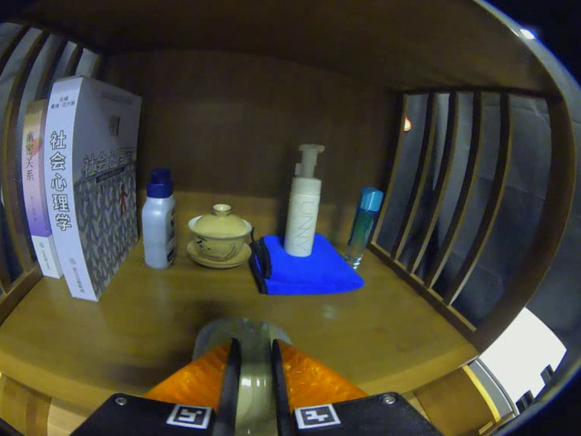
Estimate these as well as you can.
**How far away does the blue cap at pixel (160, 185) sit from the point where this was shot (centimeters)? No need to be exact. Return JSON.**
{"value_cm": 24}

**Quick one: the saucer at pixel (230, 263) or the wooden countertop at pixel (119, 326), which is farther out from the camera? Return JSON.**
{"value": "saucer"}

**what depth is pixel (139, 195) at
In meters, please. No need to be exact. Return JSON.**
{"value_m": 0.33}

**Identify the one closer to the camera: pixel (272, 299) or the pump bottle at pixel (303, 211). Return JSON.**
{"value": "pixel (272, 299)"}

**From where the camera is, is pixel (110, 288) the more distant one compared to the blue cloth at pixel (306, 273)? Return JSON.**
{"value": false}

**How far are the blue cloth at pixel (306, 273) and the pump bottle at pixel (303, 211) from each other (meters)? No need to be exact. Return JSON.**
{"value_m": 0.10}

